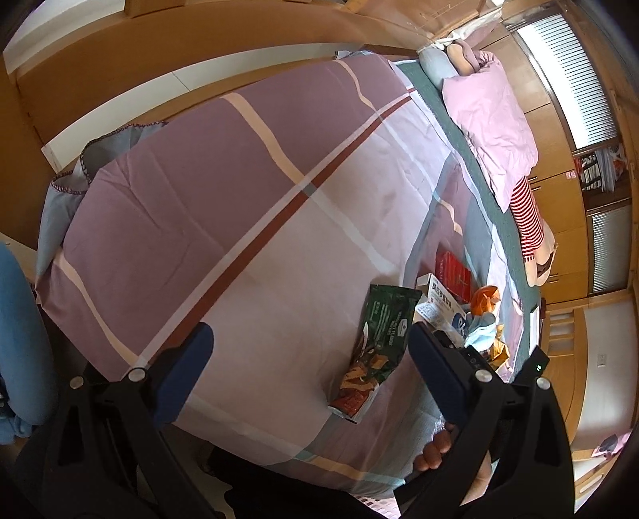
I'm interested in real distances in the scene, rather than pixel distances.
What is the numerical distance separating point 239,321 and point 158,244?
0.08 m

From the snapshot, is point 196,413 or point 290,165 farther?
point 290,165

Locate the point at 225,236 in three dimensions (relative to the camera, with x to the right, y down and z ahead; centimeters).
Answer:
(-6.1, -1.4, 16.8)

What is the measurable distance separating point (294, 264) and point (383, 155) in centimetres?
20.2

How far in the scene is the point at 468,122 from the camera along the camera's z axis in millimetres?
525

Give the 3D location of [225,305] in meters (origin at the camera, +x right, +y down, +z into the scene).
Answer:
(-0.059, 0.034, 0.162)

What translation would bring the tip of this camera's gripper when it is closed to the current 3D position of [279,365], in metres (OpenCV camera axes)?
(-0.023, 0.049, 0.044)

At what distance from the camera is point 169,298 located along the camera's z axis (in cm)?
14.0

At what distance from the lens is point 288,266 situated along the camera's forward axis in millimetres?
194

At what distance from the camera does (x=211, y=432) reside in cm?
13.6

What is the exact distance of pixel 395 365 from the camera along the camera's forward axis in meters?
0.19

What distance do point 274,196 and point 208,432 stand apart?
0.20 metres

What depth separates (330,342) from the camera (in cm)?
20.3

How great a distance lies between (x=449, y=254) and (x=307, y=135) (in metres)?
0.25

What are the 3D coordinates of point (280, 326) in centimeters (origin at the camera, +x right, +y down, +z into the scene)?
(-2.2, 5.3, 18.2)

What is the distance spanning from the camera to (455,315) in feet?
0.96

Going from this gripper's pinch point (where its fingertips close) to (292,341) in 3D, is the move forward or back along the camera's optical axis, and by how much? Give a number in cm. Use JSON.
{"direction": "forward", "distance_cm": 5.4}

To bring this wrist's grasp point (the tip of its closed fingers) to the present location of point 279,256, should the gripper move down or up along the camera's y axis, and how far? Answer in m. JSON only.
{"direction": "up", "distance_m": 0.035}

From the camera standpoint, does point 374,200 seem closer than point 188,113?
No

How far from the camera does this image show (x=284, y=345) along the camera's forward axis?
18.0 centimetres

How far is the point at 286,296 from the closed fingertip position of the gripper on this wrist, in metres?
0.06

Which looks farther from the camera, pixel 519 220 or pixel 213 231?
pixel 519 220

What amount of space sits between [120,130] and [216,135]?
8.5 centimetres

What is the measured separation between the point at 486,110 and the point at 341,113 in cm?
60.7

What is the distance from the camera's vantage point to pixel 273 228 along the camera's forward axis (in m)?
0.19

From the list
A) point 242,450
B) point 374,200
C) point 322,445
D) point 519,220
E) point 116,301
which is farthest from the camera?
point 519,220

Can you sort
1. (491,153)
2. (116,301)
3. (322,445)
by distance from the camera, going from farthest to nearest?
(491,153)
(322,445)
(116,301)
